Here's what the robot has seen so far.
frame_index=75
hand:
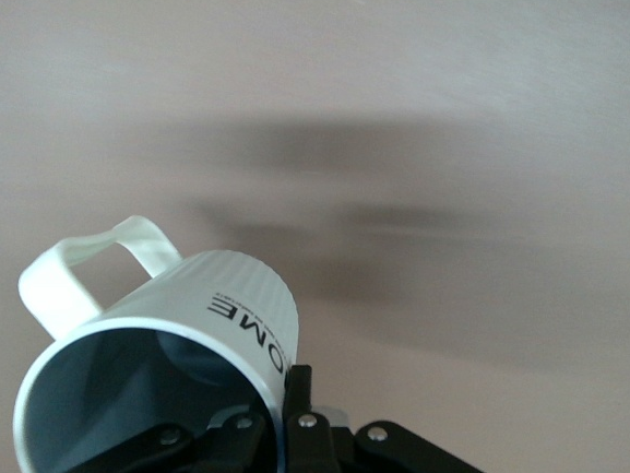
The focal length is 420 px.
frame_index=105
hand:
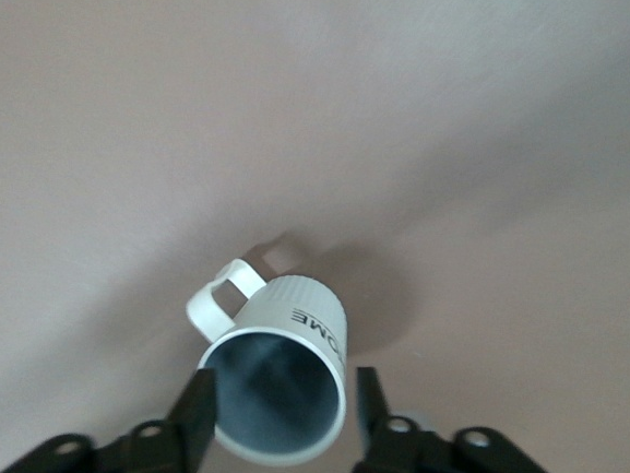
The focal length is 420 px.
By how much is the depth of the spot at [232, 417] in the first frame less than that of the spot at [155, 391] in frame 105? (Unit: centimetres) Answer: 23 cm
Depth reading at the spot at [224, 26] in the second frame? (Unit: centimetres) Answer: 28 cm
